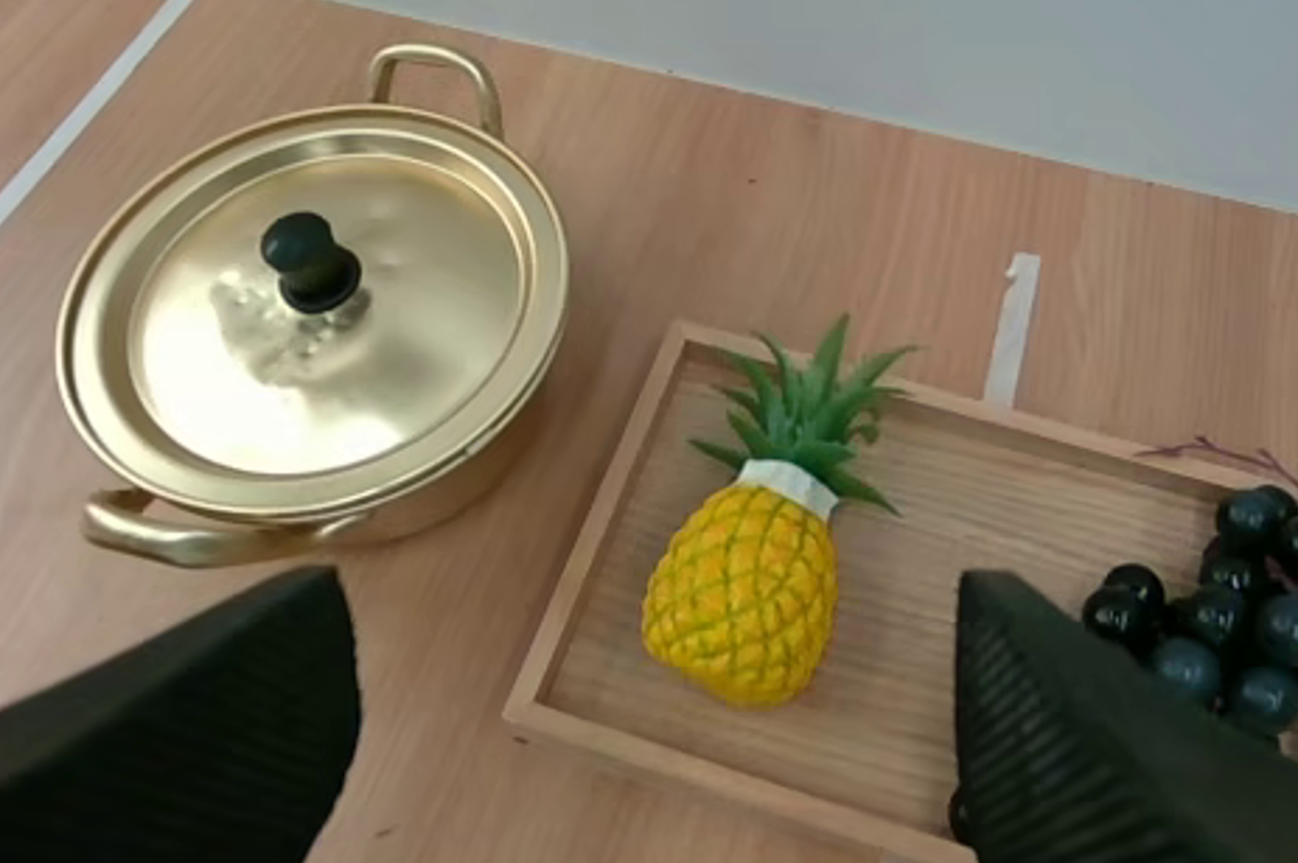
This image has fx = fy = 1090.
Question: Grasp planning: width of the pot at x=312, y=323, in cm? Tell me briefly.
Answer: Looks like 16.5 cm.

Question: How far does the camera sit from the pineapple at x=744, y=589, in cm? Tell me briefly.
Answer: Around 32.2 cm.

